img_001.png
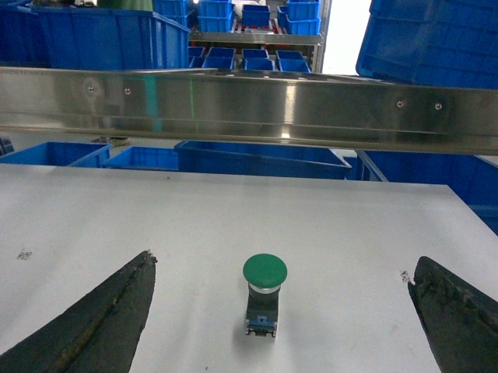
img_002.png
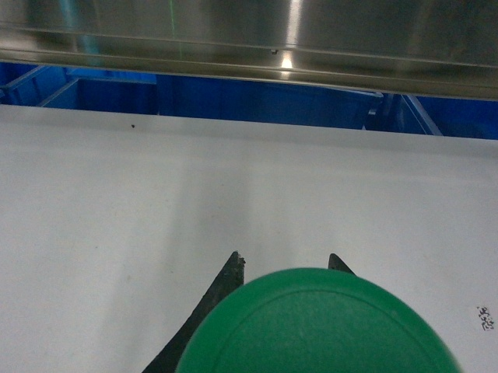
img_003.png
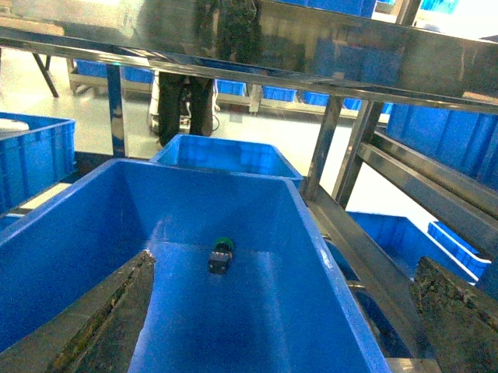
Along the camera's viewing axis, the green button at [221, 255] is 58.5 cm out.
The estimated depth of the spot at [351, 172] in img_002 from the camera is 35.9 cm.
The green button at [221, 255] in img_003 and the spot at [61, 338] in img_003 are 52.8 cm apart.
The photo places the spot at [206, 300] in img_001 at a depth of 32.9 cm.
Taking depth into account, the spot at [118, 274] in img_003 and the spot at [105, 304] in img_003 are 1.3 cm apart.
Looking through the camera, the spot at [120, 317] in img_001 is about 7.8 cm away.
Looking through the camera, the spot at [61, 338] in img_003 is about 6.4 cm away.
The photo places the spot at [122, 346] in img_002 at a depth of 22.2 cm.
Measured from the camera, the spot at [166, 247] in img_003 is 64.1 cm away.
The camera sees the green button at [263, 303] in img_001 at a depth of 26.9 cm.
